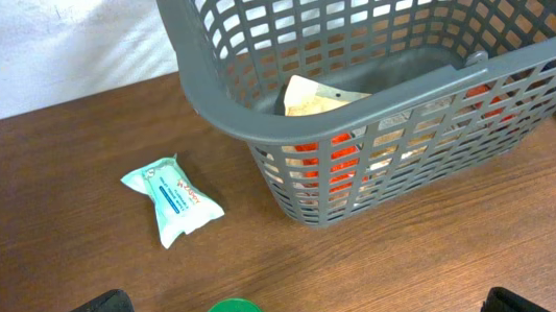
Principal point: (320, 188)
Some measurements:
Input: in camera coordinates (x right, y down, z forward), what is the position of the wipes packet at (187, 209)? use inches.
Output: (-6.8, 1.1, 17.4)
